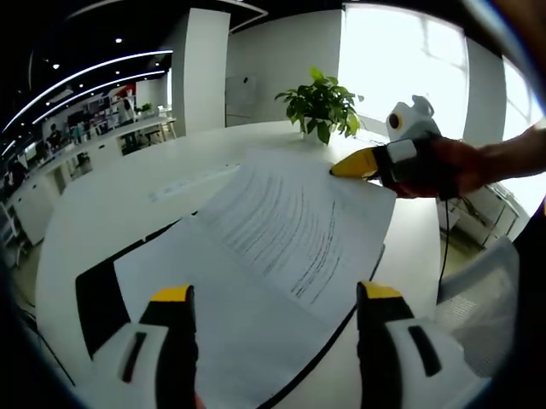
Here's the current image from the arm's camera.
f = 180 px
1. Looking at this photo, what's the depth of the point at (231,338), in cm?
15.0cm.
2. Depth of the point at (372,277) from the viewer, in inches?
8.9in.
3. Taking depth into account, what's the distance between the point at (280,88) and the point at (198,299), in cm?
298.0cm.
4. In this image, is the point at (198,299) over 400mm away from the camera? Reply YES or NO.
NO.
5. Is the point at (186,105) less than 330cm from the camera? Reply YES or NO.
YES.
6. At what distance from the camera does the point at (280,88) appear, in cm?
242.0cm.
